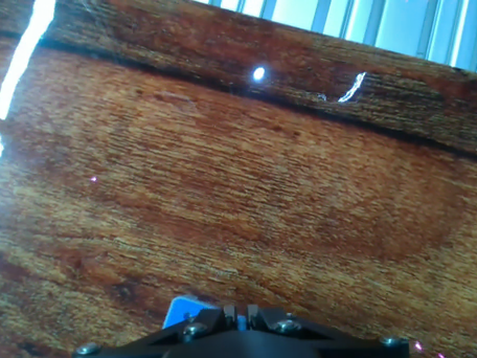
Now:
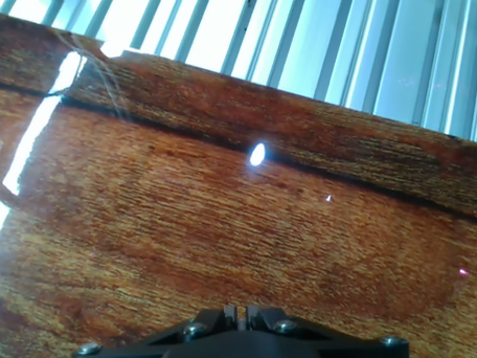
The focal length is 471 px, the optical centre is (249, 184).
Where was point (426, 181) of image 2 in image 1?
[428, 119]
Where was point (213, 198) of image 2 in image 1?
[207, 144]
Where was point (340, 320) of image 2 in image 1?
[336, 262]
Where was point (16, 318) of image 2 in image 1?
[17, 270]
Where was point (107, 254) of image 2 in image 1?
[102, 205]
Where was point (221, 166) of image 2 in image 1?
[213, 110]
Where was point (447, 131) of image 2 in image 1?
[454, 59]
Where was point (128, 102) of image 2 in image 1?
[110, 41]
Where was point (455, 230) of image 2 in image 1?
[456, 170]
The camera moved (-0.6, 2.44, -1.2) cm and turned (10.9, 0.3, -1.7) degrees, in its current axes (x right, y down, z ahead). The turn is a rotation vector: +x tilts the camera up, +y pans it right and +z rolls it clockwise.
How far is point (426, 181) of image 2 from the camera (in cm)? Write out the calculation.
Same point in image 1: (428, 119)
Lens distortion: small
Corrected for the turn = (428, 119) rotated by (-10.9, -0.3, 1.7) degrees = (424, 214)
Disparity in y = 214 - 181 = 33 px
Pixels from centre = 214 - 184 = 30 px
Depth = (focal length * move down - pixels from centre * move ahead) / disparity = (471 * 2.44 - 30 * (-1.2)) / 33 = (1149.24 - (-36)) / 33 = 1185.24 / 33 = 35.9 cm
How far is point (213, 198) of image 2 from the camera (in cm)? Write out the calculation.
Same point in image 1: (207, 144)
Lens distortion: small
Corrected for the turn = (207, 144) rotated by (-10.9, -0.3, 1.7) degrees = (204, 233)
Disparity in y = 233 - 198 = 35 px
Pixels from centre = 233 - 184 = 49 px
Depth = (focal length * move down - pixels from centre * move ahead) / disparity = (471 * 2.44 - 49 * (-1.2)) / 35 = (1149.24 - (-58.8)) / 35 = 1208.04 / 35 = 34.5 cm
